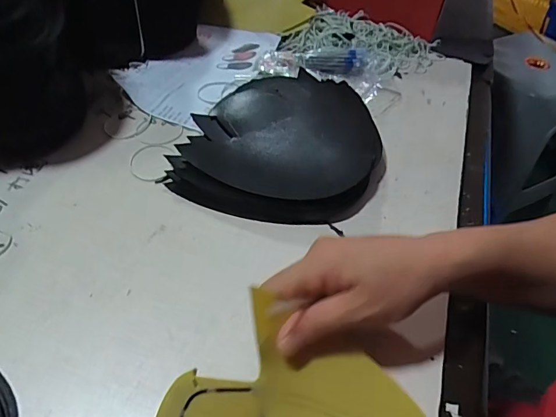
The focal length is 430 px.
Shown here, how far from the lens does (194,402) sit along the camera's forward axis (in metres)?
0.265

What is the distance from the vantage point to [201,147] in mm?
436

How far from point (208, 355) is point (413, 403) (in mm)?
148

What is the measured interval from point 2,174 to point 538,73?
1.176m

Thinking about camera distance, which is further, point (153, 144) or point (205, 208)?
point (153, 144)

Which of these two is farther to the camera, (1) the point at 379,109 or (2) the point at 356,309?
(1) the point at 379,109

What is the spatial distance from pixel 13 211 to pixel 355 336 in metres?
0.332

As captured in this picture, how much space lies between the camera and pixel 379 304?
27.0 centimetres

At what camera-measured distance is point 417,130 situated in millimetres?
491

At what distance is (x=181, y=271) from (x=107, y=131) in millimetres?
210

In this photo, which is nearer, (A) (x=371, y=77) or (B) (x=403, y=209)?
(B) (x=403, y=209)

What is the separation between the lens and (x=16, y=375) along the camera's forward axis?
0.996ft

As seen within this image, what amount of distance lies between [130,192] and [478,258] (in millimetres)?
316

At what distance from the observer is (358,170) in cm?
41.6

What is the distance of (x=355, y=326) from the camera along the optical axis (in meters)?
0.276

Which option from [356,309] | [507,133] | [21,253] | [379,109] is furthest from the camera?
[507,133]

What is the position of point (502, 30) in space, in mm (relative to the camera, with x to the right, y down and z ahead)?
(1066, -844, 2052)

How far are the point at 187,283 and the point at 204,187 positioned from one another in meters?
0.098

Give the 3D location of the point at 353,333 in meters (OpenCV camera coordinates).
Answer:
(0.049, 0.081, 0.281)

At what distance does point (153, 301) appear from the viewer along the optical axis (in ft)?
1.147

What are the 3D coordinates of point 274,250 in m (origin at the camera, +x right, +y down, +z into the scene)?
(-0.003, 0.037, 0.383)

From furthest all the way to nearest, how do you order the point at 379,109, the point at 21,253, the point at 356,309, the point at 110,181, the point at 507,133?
the point at 507,133, the point at 379,109, the point at 110,181, the point at 21,253, the point at 356,309

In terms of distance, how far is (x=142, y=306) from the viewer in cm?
34.6
